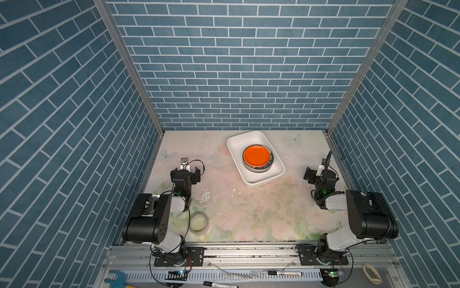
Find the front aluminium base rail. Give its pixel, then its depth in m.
(256, 265), 0.741 m
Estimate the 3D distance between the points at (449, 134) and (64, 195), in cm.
124.3
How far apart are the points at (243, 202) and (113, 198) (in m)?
0.60
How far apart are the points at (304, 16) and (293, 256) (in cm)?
104.0
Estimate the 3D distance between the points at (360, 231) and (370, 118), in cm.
67.0
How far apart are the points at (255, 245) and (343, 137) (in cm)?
84.6
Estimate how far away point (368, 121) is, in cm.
90.6
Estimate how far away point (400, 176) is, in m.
0.72
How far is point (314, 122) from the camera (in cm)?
124.7
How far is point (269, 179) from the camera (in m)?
0.92
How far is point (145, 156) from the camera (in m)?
1.08
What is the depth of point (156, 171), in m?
1.05
